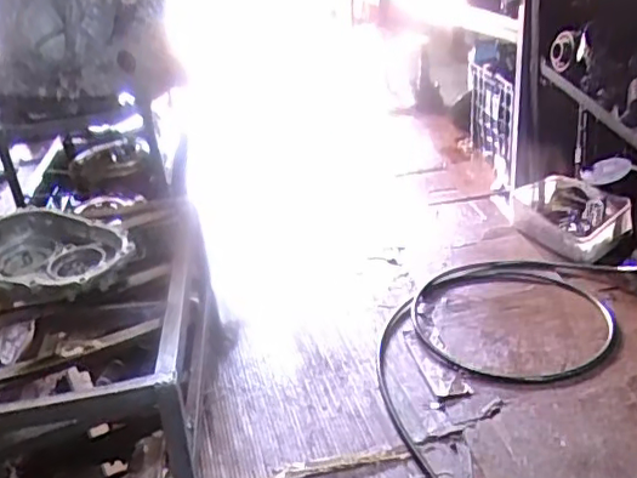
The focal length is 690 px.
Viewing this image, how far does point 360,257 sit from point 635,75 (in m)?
0.685

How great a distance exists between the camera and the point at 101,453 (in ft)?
4.376

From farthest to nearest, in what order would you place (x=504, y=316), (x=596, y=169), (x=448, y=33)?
(x=448, y=33) → (x=596, y=169) → (x=504, y=316)

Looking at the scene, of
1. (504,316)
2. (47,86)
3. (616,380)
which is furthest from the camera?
(47,86)

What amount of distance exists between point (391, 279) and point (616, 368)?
511 mm

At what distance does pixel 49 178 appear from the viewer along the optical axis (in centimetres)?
203.8

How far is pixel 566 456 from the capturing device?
1093mm

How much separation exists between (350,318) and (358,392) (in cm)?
24.5

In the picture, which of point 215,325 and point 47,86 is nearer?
point 215,325

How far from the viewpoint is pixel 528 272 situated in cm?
150.2

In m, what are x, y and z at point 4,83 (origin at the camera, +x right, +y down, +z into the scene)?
(-0.969, -0.481, 2.164)

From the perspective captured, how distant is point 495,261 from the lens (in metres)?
1.550

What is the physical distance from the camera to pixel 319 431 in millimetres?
1200

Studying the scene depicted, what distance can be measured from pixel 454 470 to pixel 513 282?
50.7 centimetres

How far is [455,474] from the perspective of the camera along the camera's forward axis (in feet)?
3.580

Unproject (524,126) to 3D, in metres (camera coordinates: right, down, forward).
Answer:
(0.508, -0.276, 1.691)

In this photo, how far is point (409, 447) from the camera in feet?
3.756

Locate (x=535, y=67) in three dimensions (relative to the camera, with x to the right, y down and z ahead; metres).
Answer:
(0.517, -0.409, 1.637)

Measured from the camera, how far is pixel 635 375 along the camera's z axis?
1.219 metres

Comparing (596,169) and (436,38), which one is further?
(436,38)

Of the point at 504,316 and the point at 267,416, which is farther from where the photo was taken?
the point at 504,316

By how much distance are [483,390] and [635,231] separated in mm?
579

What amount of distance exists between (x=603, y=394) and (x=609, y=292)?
0.296 meters
